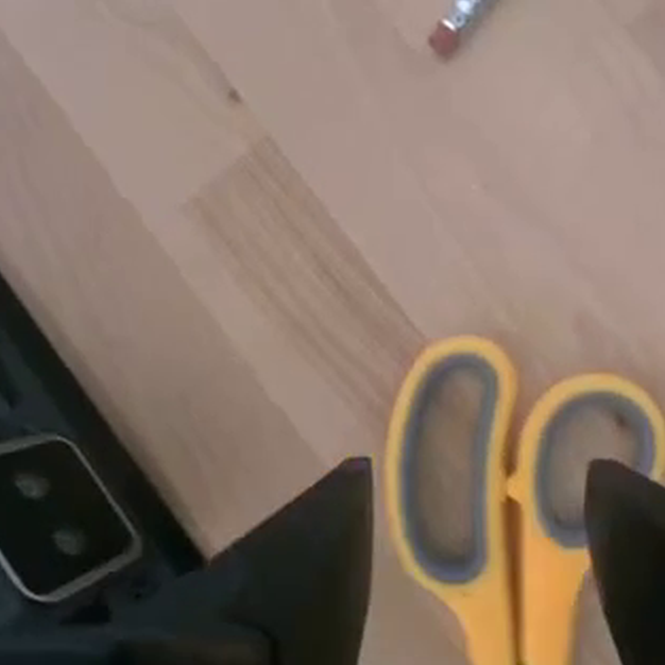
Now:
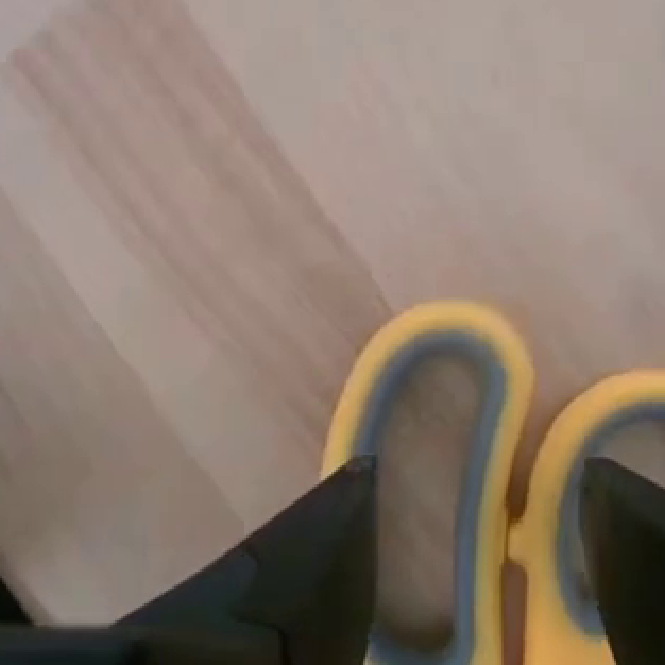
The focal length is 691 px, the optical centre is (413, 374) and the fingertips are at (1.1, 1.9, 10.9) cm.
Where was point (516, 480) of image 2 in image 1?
[509, 449]
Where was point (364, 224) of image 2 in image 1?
[409, 291]
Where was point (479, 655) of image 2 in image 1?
[490, 562]
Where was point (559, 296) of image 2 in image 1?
[533, 328]
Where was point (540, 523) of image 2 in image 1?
[526, 474]
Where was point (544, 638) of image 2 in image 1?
[534, 549]
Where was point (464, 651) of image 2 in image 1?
[480, 560]
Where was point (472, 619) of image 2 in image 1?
[485, 539]
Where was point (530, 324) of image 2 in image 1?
[515, 347]
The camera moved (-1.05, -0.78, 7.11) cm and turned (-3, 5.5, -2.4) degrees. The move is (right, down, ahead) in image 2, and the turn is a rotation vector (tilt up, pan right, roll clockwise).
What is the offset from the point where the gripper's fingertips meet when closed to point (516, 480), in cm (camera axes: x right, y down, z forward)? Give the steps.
In image 1: (509, 449)
Lens distortion: small
Without the rotation = (509, 449) rotated by (3, -5.5, 2.4) degrees = (439, 415)
Disparity in x = 439 - 516 = -77 px
Pixels from centre = 439 - 413 = 26 px
Depth = (focal length × move right - pixels from centre × move ahead) / disparity = (691 × (-1.05) - 26 × 7.11) / (-77) = (-725.55 - 184.86) / (-77) = -910.41 / (-77) = 11.8 cm
Right of the camera = (x - centre x) × depth / focal length = (516 - 413) × 11.8 / 691 = 1.8 cm
Down from the camera = (y - centre y) × depth / focal length = (480 - 374) × 11.8 / 691 = 1.8 cm
Offset = (right, down, depth) - fingertips = (1.8, 1.8, 11.8) - (1.1, 1.9, 10.9) = (0.7, -0.1, 0.9) cm
Would closing now pinch that exact spot? maybe
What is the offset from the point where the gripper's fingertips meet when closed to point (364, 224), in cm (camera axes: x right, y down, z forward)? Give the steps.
In image 1: (409, 291)
Lens distortion: small
Without the rotation = (409, 291) rotated by (3, -5.5, 2.4) degrees = (346, 252)
Disparity in y = 252 - 224 = 28 px
Pixels from centre = 252 - 374 = -122 px
Depth = (focal length × move down - pixels from centre × move ahead) / disparity = (691 × (-0.78) - (-122) × 7.11) / 28 = (-538.98 - (-867.42)) / 28 = 328.44 / 28 = 11.7 cm
Right of the camera = (x - centre x) × depth / focal length = (364 - 413) × 11.7 / 691 = -0.8 cm
Down from the camera = (y - centre y) × depth / focal length = (224 - 374) × 11.7 / 691 = -2.5 cm
Offset = (right, down, depth) - fingertips = (-0.8, -2.5, 11.7) - (1.1, 1.9, 10.9) = (-1.9, -4.4, 0.8) cm
Would closing now pinch that exact spot? no
